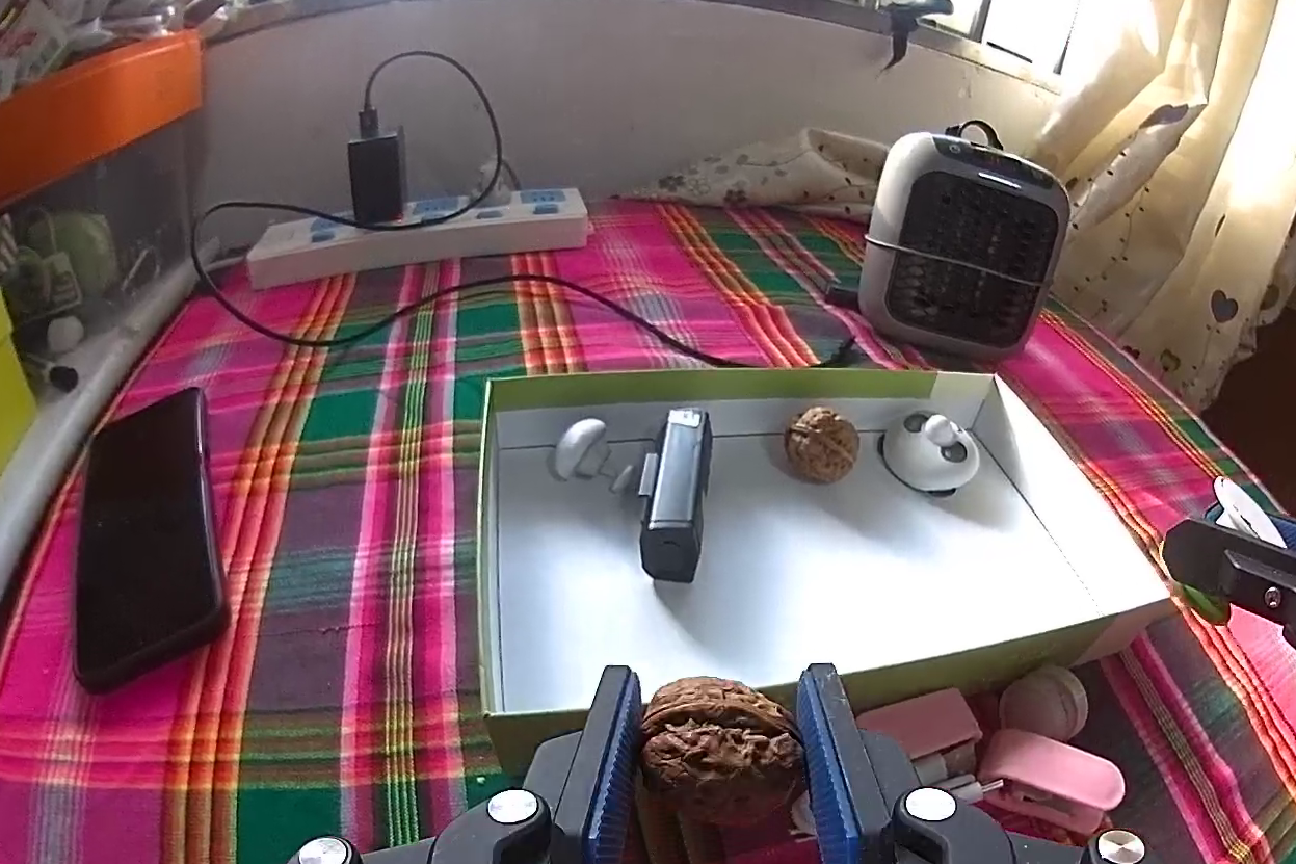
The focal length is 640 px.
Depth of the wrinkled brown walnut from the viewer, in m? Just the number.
0.099

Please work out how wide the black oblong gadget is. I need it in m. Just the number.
0.022

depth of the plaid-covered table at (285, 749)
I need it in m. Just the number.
0.153

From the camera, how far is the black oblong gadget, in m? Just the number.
0.214

